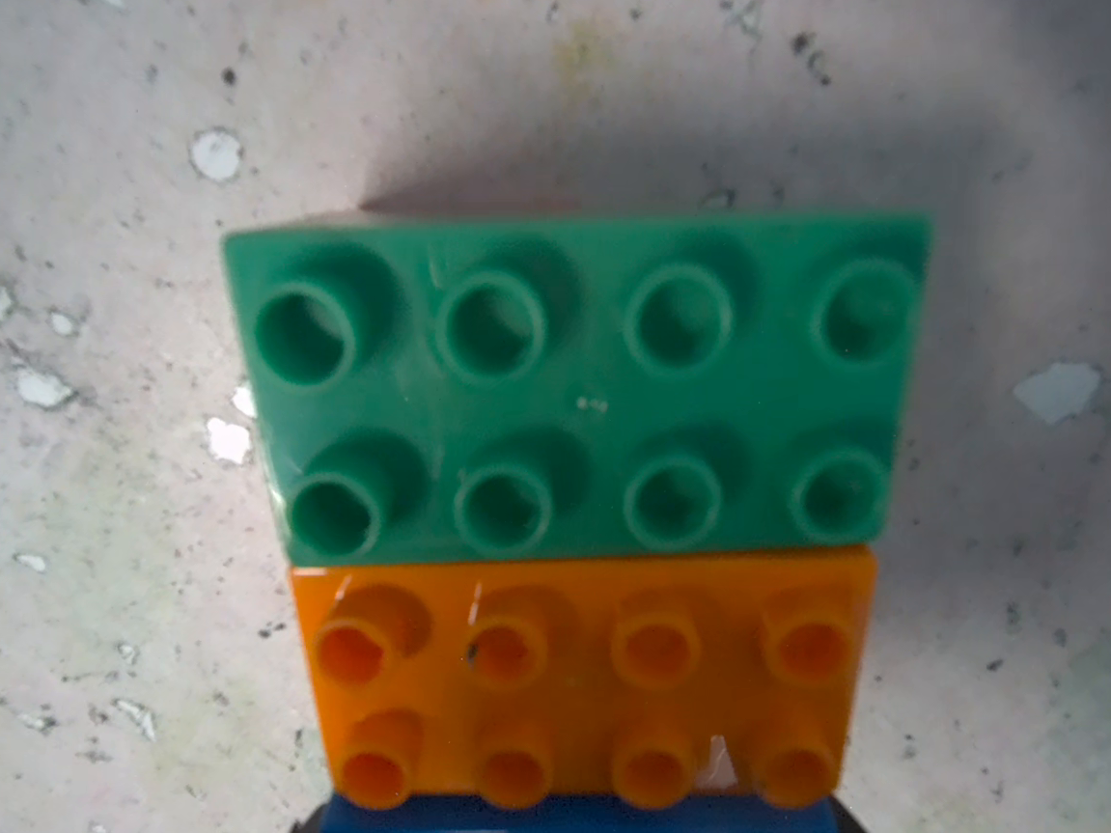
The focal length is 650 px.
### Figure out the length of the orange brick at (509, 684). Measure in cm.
6.0 centimetres

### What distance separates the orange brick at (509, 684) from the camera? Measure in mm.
70 millimetres

